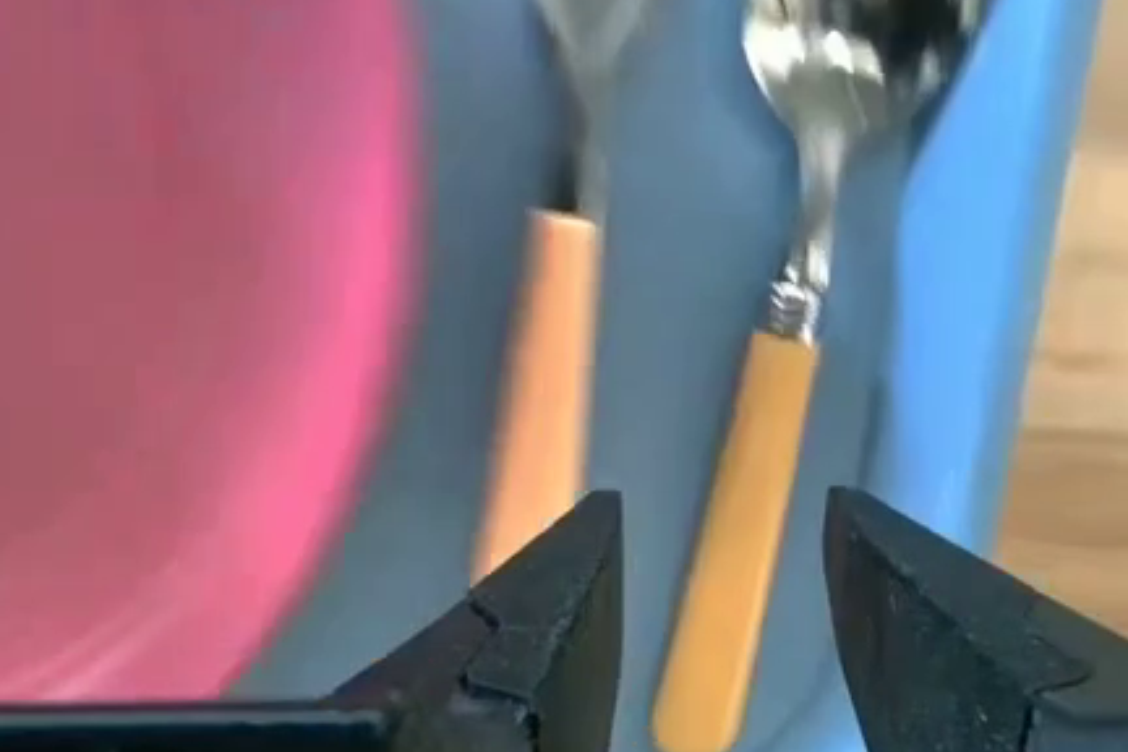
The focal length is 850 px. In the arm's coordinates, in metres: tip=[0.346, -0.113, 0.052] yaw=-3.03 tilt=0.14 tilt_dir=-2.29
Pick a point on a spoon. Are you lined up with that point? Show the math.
Spoon: pixel (808, 298)
Spot straight below the gripper: (678, 393)
Error right in the picture ≈ 0.025 m
Error up in the picture ≈ 0.018 m
Picture right, in the arm's axes = (cos(yaw), sin(yaw)) = (cos(-3.03), sin(-3.03)) = (-0.994, -0.111)
Picture up, in the arm's axes = (-sin(yaw), cos(yaw)) = (0.111, -0.994)
Move = error right × picture right + error up × picture up = 0.025 × (-0.994, -0.111) + 0.018 × (0.111, -0.994) = (-0.023, -0.021) m
Target = tip + move = (0.346, -0.113) + (-0.023, -0.021) = (0.323, -0.134) m
Distance to move = √((-0.023)² + (-0.021)²) = 0.031 m
Lined up (within 0.02 m)? 0.031 ≥ 0.02, so no
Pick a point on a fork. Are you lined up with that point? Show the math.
Fork: pixel (547, 327)
Spot straight below the gripper: (678, 393)
Error right in the picture ≈ -0.024 m
Error up in the picture ≈ 0.016 m
Picture right, in the arm's axes = (cos(yaw), sin(yaw)) = (cos(-3.03), sin(-3.03)) = (-0.994, -0.111)
Picture up, in the arm's axes = (-sin(yaw), cos(yaw)) = (0.111, -0.994)
Move = error right × picture right + error up × picture up = -0.024 × (-0.994, -0.111) + 0.016 × (0.111, -0.994) = (0.026, -0.013) m
Target = tip + move = (0.346, -0.113) + (0.026, -0.013) = (0.372, -0.126) m
Distance to move = √(0.026² + (-0.013)²) = 0.029 m
Lined up (within 0.02 m)? 0.029 ≥ 0.02, so no
